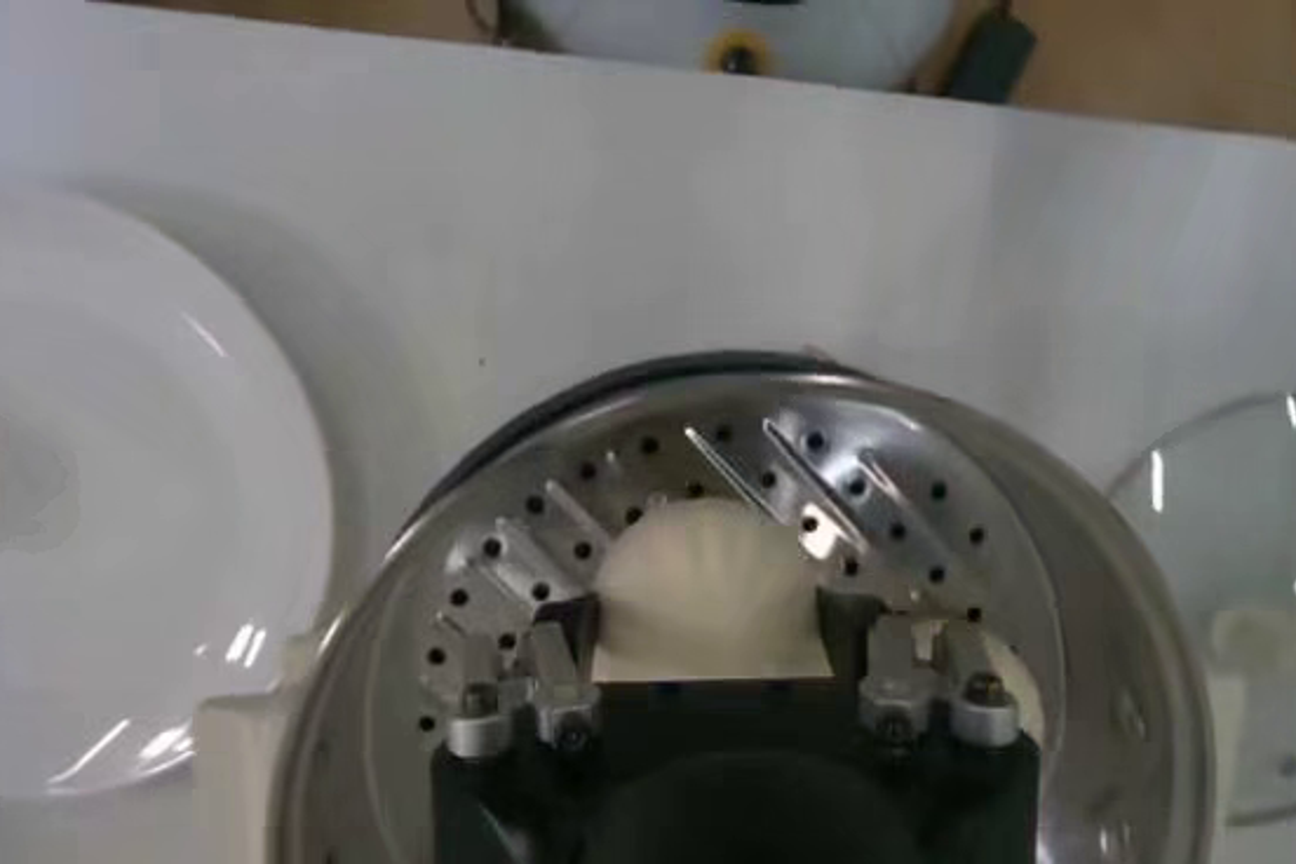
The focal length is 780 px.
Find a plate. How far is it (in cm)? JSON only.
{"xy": [102, 541], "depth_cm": 40.9}
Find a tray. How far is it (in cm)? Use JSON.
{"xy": [874, 508], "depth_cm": 30.3}
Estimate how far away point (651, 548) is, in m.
0.241
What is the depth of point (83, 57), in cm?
37.3
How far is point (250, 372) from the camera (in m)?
0.386
